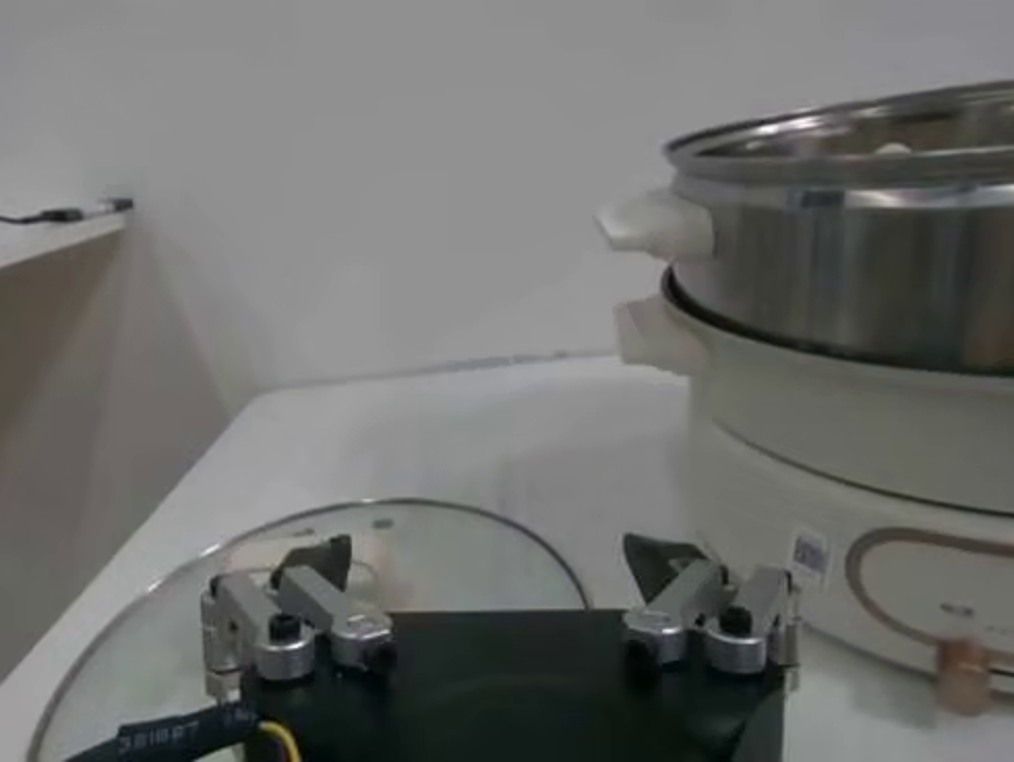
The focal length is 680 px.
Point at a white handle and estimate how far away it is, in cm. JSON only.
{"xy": [661, 226], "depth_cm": 30.5}
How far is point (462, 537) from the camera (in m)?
0.430
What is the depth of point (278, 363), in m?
0.733
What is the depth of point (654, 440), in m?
0.519
